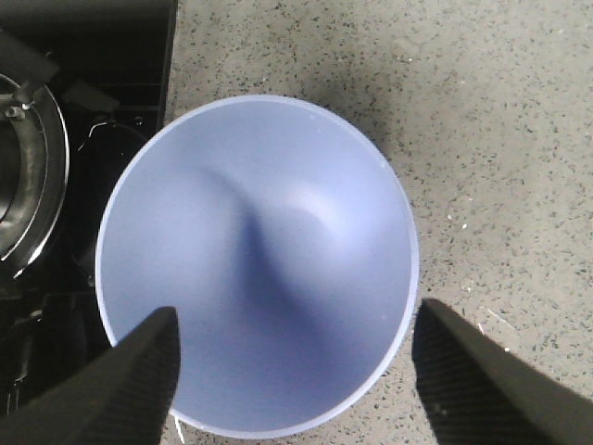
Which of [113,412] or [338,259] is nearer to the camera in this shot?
[113,412]

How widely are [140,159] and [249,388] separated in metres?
0.119

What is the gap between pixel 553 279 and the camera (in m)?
0.238

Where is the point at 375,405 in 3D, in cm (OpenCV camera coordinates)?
(4.1, 10.5, 24.8)

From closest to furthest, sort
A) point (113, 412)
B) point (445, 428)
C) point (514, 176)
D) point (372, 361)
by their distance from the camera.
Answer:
1. point (113, 412)
2. point (445, 428)
3. point (372, 361)
4. point (514, 176)

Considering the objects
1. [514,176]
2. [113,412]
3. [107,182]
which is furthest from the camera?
[107,182]

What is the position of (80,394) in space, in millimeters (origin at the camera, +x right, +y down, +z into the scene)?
(-36, 30, 75)

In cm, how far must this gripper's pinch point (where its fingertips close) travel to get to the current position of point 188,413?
10.3

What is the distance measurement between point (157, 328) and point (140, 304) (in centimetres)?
14.1

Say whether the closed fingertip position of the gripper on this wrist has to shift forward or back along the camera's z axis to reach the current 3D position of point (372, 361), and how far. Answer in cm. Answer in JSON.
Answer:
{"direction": "forward", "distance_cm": 6.5}

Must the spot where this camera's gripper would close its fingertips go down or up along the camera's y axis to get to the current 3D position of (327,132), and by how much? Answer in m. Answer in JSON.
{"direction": "up", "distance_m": 0.069}

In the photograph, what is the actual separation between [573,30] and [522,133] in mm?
65

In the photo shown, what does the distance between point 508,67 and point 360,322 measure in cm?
16.7

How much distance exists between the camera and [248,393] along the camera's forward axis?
20.3cm

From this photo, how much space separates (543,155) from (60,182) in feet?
0.967

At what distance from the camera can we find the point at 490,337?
0.240 meters

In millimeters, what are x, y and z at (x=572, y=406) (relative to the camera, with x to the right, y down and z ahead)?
(41, 29, 69)

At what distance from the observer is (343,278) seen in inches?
9.65

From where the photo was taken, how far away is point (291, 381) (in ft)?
0.676

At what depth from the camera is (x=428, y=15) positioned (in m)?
0.273

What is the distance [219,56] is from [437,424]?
0.864ft

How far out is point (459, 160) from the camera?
0.842ft

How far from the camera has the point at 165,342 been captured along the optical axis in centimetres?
10.0

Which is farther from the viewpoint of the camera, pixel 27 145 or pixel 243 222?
pixel 27 145

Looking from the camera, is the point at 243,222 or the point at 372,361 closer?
the point at 372,361

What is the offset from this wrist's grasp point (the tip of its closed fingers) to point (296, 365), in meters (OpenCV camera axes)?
(-0.003, 0.041, 0.099)

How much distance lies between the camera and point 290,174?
0.849 ft
